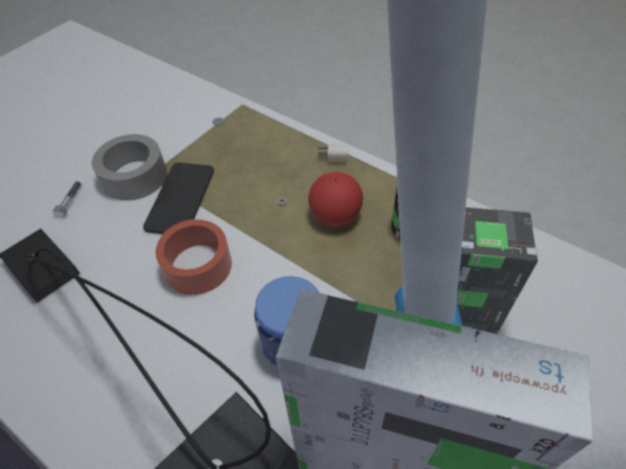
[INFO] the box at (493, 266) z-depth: 53.4 centimeters
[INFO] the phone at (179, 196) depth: 80.8 centimeters
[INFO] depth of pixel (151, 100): 98.4 centimeters
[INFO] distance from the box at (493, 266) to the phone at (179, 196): 50.1 centimeters
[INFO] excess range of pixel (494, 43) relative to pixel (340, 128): 35.9 centimeters
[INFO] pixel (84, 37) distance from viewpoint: 113.7 centimeters
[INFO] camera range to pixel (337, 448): 44.1 centimeters
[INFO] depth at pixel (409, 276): 42.1 centimeters
